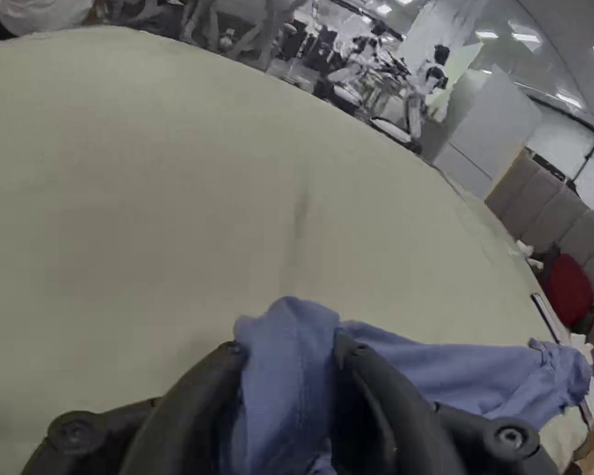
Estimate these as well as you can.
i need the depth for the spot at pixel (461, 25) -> 350.3cm.
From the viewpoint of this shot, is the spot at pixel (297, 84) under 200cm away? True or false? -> False.
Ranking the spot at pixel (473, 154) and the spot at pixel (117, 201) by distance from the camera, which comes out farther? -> The spot at pixel (473, 154).
